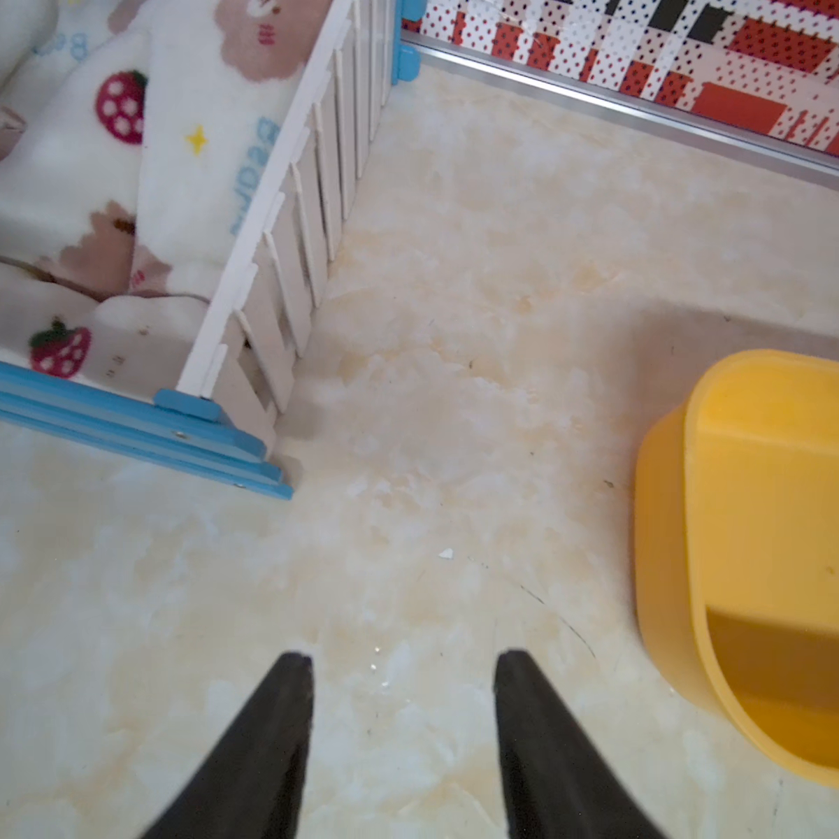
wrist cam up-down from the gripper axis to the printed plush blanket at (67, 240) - 0.054 meters up.
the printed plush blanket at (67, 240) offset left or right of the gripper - 0.165 meters to the left.
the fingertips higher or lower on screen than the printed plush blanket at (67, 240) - Lower.
